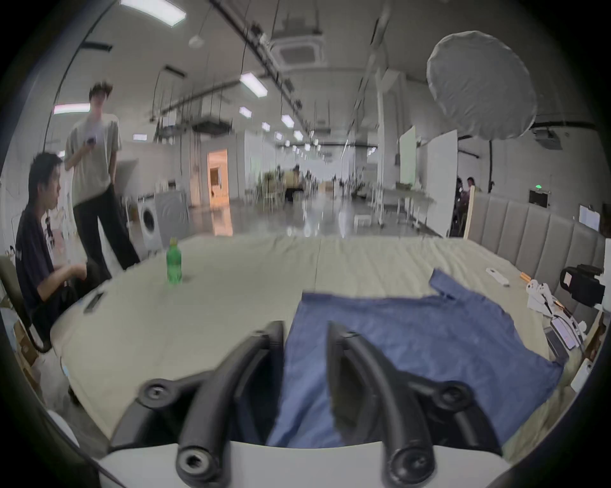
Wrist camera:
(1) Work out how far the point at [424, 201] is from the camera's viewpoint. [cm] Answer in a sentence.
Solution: I'd estimate 321 cm.
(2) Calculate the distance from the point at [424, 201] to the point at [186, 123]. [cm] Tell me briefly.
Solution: Straight line: 808 cm.
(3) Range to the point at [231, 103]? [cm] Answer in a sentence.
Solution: The point at [231, 103] sits about 546 cm away.
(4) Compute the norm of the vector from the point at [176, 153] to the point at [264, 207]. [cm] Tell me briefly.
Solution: approx 496 cm
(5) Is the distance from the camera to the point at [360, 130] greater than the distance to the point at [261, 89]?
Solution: yep
